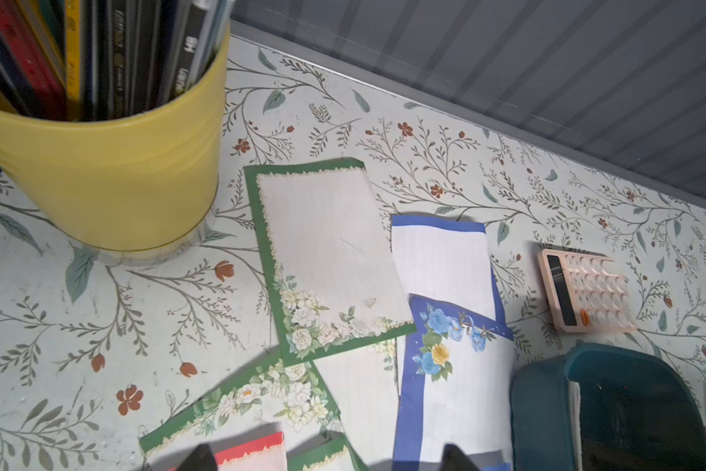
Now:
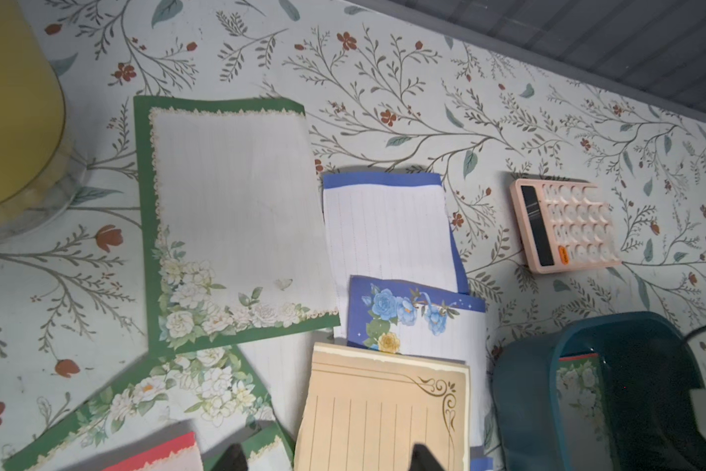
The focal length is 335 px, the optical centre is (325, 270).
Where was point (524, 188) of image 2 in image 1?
[550, 257]
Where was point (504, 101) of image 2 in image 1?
[532, 183]
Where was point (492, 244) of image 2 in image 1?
[522, 303]
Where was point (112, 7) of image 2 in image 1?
[236, 98]
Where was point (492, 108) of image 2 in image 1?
[522, 188]
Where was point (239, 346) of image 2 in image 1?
[316, 366]
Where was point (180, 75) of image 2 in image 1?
[281, 150]
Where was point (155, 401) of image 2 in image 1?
[252, 404]
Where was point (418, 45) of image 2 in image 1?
[461, 134]
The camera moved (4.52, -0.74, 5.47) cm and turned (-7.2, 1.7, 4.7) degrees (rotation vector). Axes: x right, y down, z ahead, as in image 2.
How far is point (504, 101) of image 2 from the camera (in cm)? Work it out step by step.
In image 1: (532, 183)
Lens distortion: small, but non-square pixels can throw off triangulation
Estimated depth ≈ 35.5 cm
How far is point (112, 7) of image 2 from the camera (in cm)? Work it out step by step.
In image 1: (236, 98)
Lens distortion: small, but non-square pixels can throw off triangulation
Estimated depth ≈ 23.9 cm
